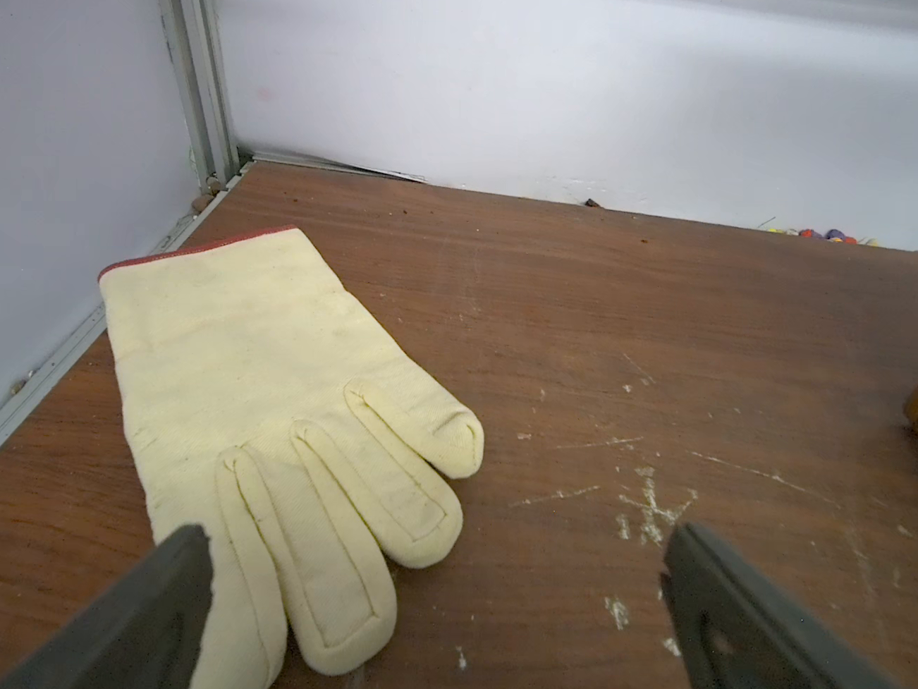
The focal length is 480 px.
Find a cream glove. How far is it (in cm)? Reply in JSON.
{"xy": [283, 416], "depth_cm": 22.5}
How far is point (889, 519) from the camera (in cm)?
22.9
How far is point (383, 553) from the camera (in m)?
0.20
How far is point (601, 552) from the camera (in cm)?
20.7
